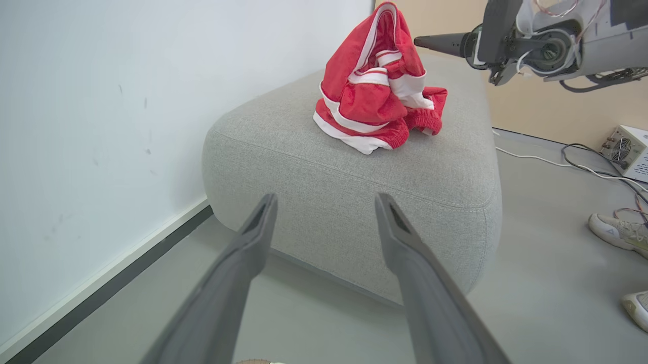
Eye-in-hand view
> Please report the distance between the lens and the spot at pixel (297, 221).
17.3 inches.
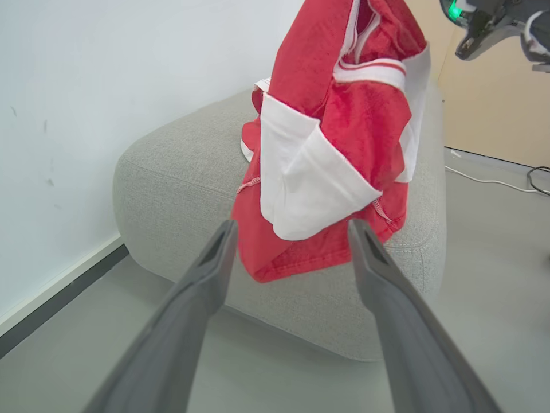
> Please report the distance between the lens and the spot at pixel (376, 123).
8.9 inches.
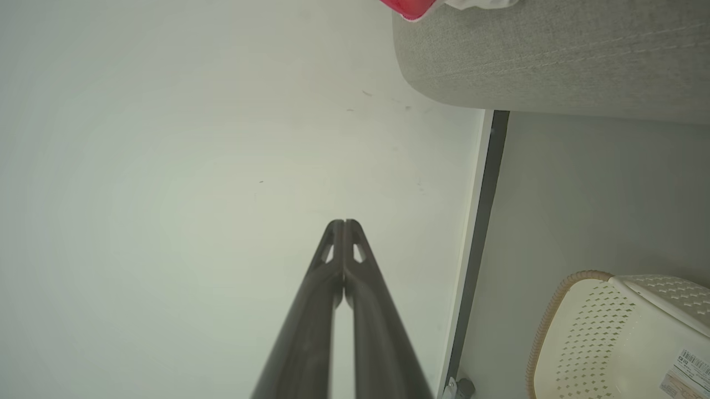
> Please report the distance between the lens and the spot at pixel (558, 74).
6.8 inches.
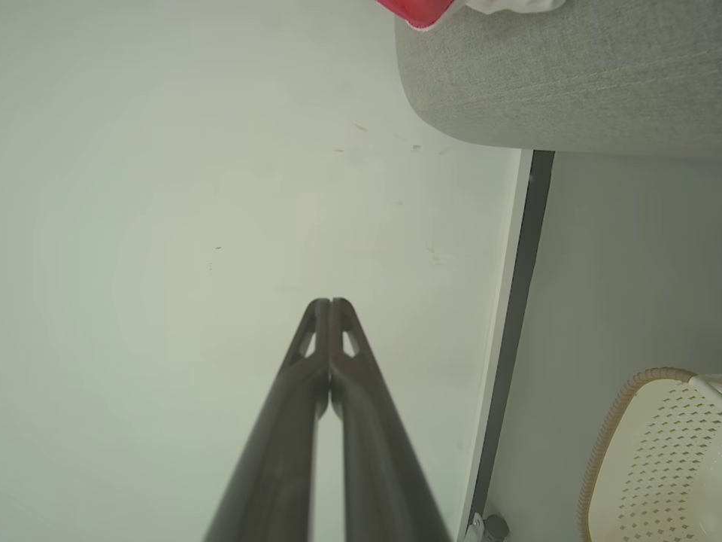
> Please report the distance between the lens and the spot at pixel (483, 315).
30.3 inches.
